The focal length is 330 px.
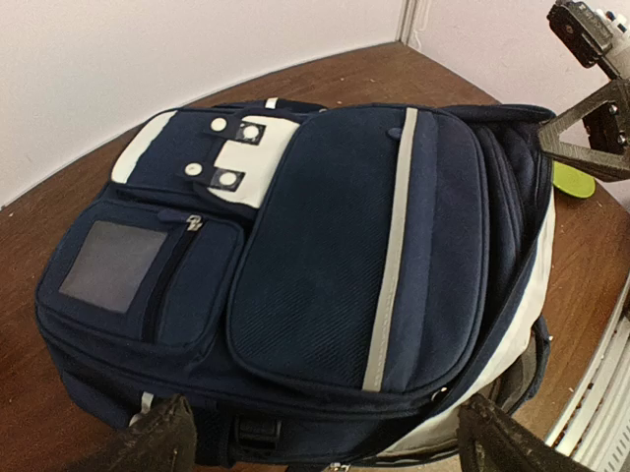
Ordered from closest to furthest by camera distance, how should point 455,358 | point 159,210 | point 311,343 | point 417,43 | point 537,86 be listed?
point 455,358 → point 311,343 → point 159,210 → point 537,86 → point 417,43

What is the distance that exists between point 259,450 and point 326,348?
0.288ft

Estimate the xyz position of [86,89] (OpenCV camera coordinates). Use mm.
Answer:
(-377, -248, 394)

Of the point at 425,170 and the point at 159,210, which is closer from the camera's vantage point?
the point at 425,170

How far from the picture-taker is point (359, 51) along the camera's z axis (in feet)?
2.157

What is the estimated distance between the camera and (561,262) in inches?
14.88

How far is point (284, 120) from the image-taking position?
316mm

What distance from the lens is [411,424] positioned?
170mm

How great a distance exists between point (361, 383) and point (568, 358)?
0.309 m

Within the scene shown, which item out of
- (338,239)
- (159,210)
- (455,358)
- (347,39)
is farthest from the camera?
(347,39)

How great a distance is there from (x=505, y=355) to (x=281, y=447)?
15.1cm

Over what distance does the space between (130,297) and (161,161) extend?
13.8 centimetres

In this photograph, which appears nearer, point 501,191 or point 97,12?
point 501,191

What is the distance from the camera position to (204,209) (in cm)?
25.7

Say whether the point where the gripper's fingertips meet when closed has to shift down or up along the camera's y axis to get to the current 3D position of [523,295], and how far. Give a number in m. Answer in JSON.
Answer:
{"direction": "up", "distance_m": 0.025}

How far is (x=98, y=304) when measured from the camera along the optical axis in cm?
20.4

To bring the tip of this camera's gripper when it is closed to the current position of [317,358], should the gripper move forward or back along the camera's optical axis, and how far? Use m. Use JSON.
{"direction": "forward", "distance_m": 0.087}

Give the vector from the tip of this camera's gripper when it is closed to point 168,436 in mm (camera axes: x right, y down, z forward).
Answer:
(-43, -1, -20)

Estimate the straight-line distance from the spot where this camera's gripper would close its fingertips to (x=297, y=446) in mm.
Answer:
122

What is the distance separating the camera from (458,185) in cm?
20.8

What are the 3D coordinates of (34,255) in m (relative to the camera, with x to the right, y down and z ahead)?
(-0.401, 0.013, 0.340)

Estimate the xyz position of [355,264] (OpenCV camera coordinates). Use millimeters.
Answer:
(20, 11, 205)

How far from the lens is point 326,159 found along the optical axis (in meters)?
0.256

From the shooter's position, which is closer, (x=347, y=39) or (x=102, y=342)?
(x=102, y=342)

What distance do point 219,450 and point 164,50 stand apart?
1.842ft

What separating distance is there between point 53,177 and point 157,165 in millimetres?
330

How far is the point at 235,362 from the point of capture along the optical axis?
0.190m
